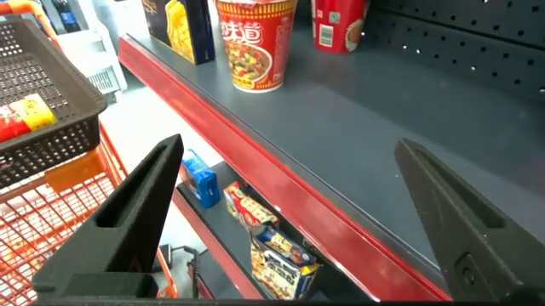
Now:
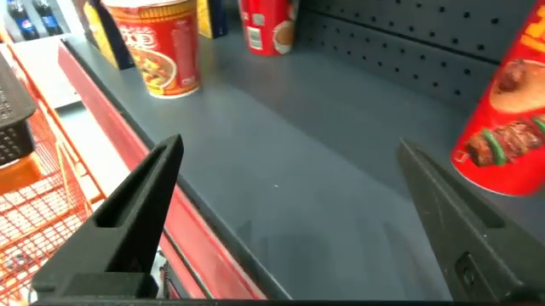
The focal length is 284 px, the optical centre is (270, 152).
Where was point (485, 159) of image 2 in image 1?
out of view
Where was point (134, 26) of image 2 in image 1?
[244, 22]
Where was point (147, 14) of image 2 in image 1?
[261, 10]
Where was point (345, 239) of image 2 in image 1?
hidden
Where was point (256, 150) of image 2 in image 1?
[362, 143]
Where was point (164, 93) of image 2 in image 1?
[254, 87]
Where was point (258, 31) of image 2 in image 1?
[332, 28]
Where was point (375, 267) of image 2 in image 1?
hidden
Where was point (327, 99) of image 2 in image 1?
[411, 96]
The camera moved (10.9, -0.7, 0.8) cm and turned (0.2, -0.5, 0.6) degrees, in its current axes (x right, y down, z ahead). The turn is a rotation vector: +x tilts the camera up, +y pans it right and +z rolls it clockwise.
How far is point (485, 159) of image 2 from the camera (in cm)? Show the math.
Same point in image 1: out of view, so can't triangulate
Depth by eye: about 22.6 cm
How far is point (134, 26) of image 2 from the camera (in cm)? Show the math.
Same point in image 1: (244, 22)
Lens distortion: small
Without the rotation = (244, 22) rotated by (-0.2, 0.5, -0.6) degrees = (245, 24)
Disparity in x = 245 - 134 = 111 px
Pixels from centre = 245 - 270 = -25 px
Depth = (focal length * move right - pixels from centre * move ahead) / disparity = (284 * 10.9 - (-25) * 0.8) / 111 = (3095.6 - (-20)) / 111 = 3115.6 / 111 = 28.1 cm
